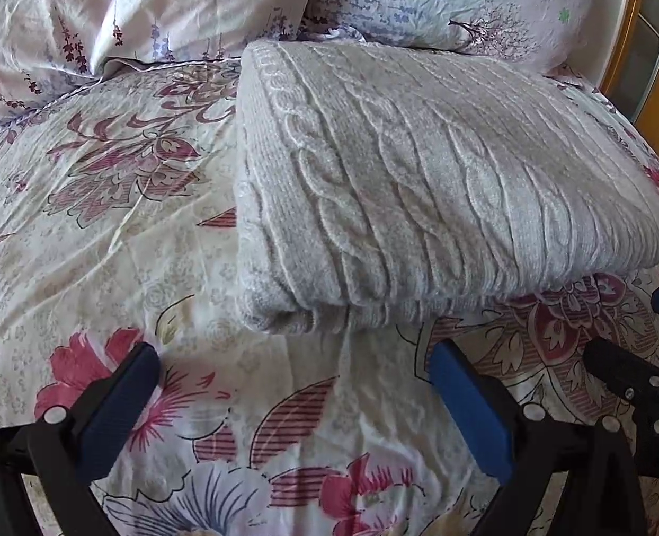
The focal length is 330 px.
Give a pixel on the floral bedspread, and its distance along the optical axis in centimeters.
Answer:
(59, 254), 11.2 centimeters

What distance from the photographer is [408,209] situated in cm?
9.5

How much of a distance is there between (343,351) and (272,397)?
0.028m

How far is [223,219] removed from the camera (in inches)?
5.20

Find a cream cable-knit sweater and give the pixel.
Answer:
(430,185)

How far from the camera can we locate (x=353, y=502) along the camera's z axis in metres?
0.079

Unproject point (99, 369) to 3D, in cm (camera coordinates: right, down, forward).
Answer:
(-8.1, 3.8, 9.1)

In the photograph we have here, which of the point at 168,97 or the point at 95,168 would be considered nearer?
the point at 95,168

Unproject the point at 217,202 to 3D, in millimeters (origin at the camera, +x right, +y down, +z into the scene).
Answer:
(-50, -29, 137)

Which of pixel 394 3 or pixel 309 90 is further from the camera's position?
pixel 394 3

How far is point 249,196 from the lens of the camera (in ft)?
0.322

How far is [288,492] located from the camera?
0.260 feet

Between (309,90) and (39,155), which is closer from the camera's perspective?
(309,90)

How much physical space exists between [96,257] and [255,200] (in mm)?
81

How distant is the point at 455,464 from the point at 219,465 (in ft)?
0.242

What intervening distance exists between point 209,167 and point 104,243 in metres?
0.065

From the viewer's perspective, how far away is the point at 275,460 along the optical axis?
84 mm

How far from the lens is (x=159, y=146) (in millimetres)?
161

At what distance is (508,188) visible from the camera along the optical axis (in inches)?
3.73
